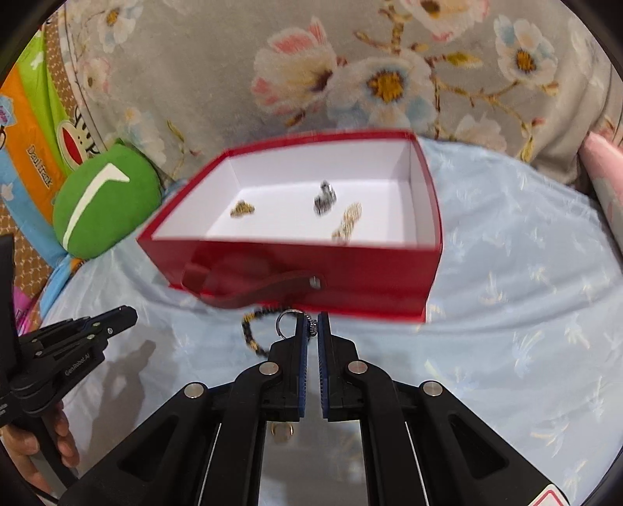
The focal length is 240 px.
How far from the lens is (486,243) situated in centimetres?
25.4

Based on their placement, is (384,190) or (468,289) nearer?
(468,289)

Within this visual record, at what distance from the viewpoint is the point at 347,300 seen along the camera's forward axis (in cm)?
20.9

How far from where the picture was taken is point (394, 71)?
0.31 metres

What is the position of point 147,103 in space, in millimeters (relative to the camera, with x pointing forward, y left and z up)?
(373, 388, 371)

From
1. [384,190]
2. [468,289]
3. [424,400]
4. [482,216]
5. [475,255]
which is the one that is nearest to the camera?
[424,400]

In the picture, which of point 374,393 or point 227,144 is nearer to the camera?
point 374,393

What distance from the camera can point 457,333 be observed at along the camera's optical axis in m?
0.18

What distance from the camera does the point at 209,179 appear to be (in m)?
0.36

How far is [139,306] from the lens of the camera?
0.27 meters

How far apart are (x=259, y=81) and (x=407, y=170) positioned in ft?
1.07

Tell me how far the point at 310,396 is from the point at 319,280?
0.310ft

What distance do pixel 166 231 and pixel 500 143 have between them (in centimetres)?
64.3

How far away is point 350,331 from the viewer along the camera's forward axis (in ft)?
0.66

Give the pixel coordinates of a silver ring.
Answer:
(286, 321)

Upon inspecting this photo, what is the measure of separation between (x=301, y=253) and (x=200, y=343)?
14.9cm

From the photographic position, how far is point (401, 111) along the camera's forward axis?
379 millimetres

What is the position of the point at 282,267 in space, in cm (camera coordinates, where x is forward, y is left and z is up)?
(19.4, 2.4, -0.5)
